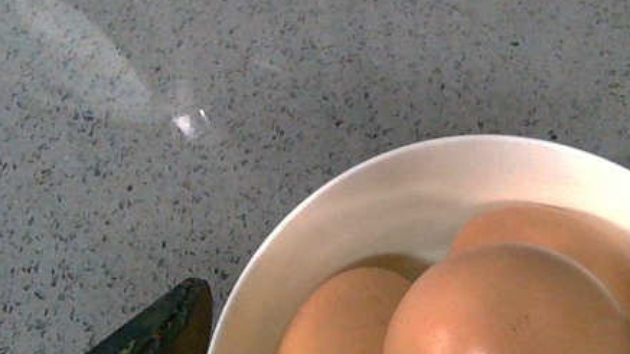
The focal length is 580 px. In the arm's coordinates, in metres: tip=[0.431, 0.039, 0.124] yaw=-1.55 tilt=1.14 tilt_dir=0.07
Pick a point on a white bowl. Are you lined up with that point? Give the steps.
White bowl: at (394, 212)
Going straight down, the gripper lands at: (435, 298)
Offset right in the image ≈ -0.010 m
Offset up in the image ≈ 0.033 m
Image right, in the arm's axes = (cos(yaw), sin(yaw)) = (cos(-1.55), sin(-1.55)) = (0.021, -1.000)
Image up, in the arm's axes = (-sin(yaw), cos(yaw)) = (1.000, 0.021)
Move = offset right · image right + offset up · image up = -0.010 · (0.021, -1.000) + 0.033 · (1.000, 0.021) = (0.033, 0.011) m
Goal = tip + move = (0.431, 0.039) + (0.033, 0.011) = (0.464, 0.050) m
Length of the move = √(0.033² + 0.011²) = 0.035 m
Lined up (within 0.02 m)? 0.035 ≥ 0.02, so no
